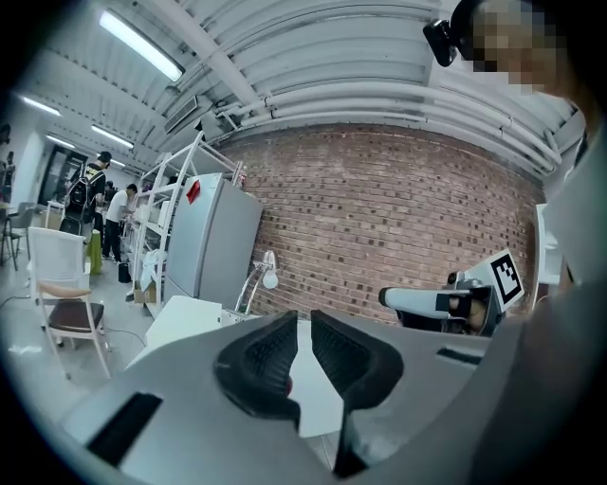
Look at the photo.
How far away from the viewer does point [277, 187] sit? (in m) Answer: 1.434 meters
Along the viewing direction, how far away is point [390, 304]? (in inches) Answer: 5.7 inches
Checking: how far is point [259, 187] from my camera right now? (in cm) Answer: 151.5 centimeters
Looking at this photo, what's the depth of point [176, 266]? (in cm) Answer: 89.9 centimeters
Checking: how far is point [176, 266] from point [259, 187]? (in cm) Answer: 113.1 centimeters
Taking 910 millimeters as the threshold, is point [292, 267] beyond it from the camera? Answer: yes
